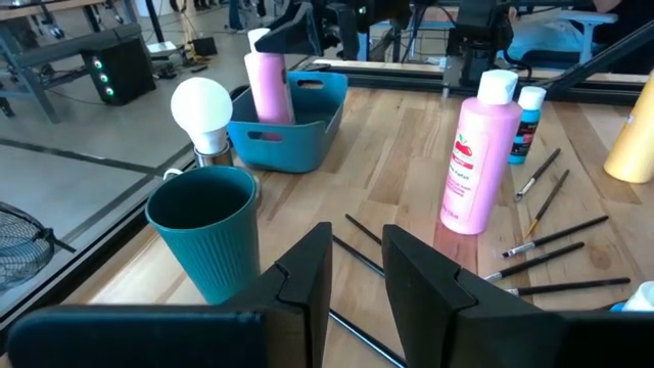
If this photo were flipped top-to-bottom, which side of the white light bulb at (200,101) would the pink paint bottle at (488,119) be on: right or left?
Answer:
Right
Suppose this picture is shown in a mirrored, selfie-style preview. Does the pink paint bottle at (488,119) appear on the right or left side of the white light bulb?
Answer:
Left
